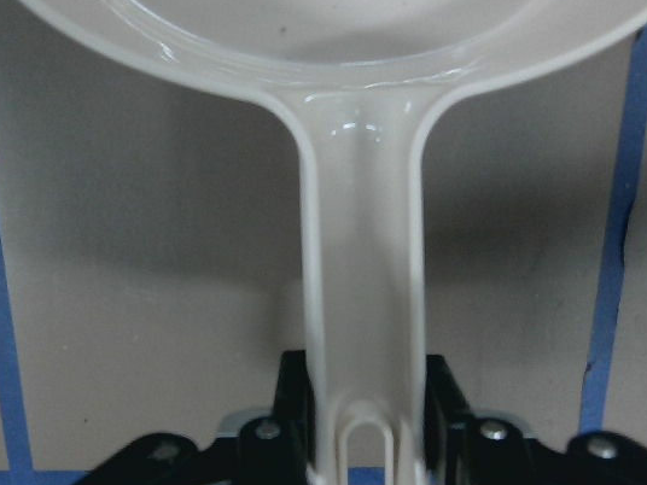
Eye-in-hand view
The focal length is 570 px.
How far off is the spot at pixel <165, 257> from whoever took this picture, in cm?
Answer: 21.3 centimeters
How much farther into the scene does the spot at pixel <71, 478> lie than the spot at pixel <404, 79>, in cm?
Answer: 5.9 centimeters
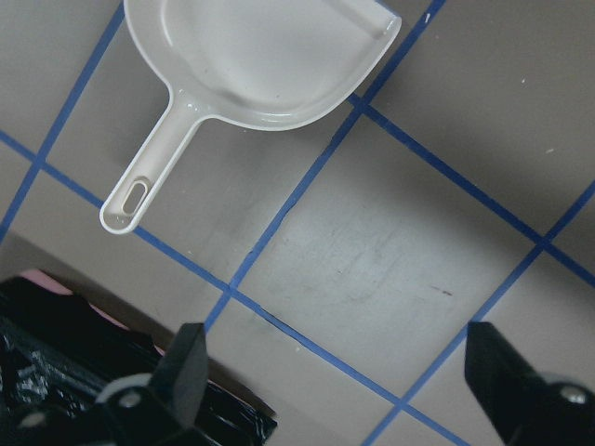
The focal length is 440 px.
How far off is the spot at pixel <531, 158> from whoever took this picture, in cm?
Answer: 43.0 centimeters
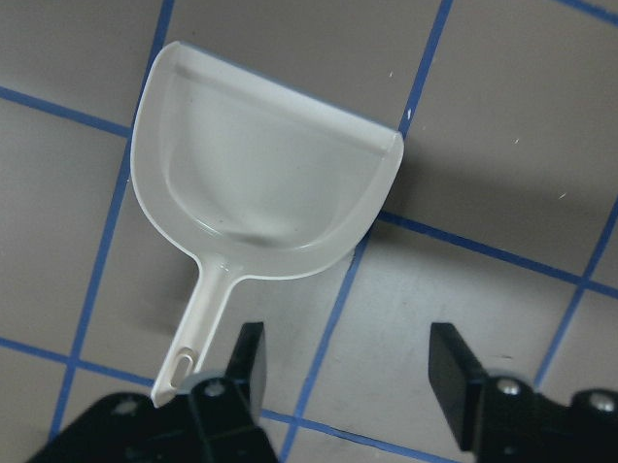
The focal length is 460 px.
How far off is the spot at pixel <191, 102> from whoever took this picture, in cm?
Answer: 41.7 centimeters
